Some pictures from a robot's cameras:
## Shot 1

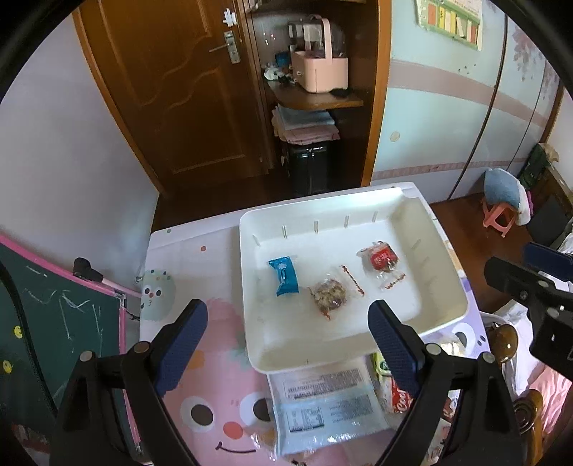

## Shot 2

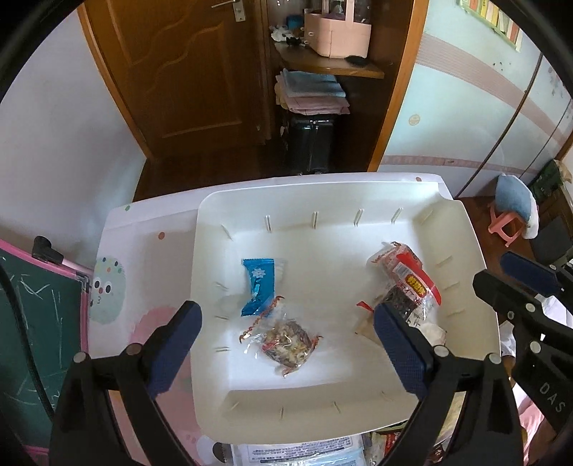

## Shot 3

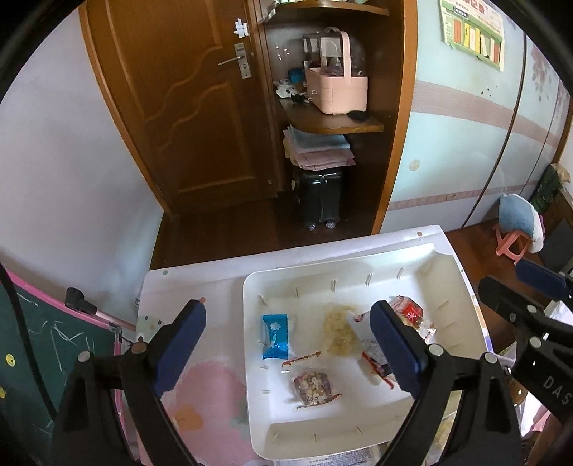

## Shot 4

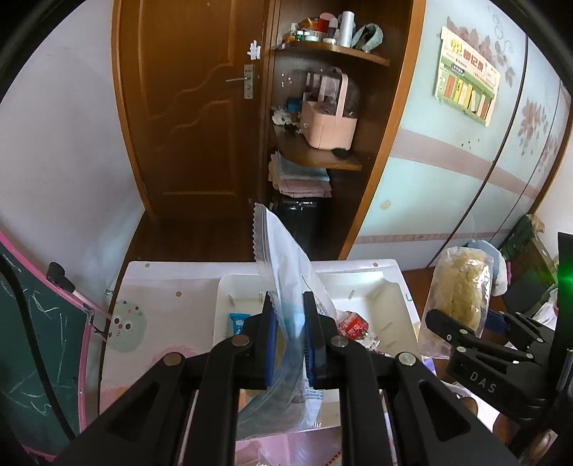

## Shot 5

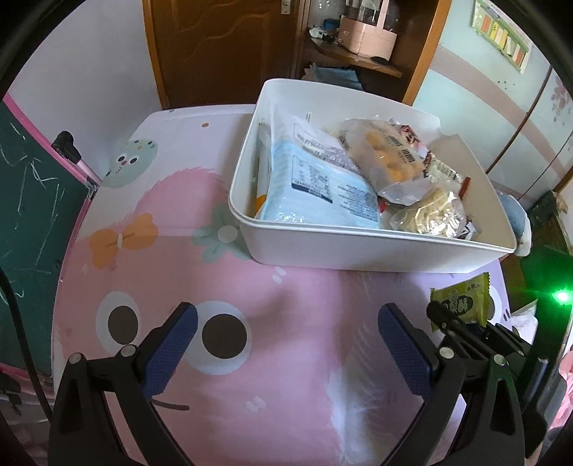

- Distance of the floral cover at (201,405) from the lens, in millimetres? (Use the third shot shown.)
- Approximately 256 millimeters
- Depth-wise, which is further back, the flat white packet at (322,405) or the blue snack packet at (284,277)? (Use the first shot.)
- The blue snack packet
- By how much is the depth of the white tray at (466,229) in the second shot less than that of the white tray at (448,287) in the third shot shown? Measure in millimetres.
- 69 millimeters
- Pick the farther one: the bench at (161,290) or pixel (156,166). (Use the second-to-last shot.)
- Pixel (156,166)
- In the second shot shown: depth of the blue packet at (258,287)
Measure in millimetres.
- Approximately 242 millimeters
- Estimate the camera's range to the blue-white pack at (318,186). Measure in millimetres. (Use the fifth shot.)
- Approximately 171 millimeters
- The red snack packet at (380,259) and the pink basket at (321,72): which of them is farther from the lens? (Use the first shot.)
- The pink basket
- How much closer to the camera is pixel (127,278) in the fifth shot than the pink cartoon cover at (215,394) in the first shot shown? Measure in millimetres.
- 90 millimeters
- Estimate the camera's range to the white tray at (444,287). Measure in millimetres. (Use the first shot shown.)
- Approximately 278 millimeters
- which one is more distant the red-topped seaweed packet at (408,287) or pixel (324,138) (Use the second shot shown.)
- Pixel (324,138)
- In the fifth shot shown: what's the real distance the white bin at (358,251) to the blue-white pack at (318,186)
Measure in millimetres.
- Approximately 60 millimeters
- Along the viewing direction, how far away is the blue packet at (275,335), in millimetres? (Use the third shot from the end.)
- Approximately 293 millimeters
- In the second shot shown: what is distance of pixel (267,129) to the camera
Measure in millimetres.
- Approximately 1196 millimeters
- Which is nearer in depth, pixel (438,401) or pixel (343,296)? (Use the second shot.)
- Pixel (438,401)
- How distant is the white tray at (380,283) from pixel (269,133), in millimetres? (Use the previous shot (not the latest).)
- Approximately 1036 millimeters
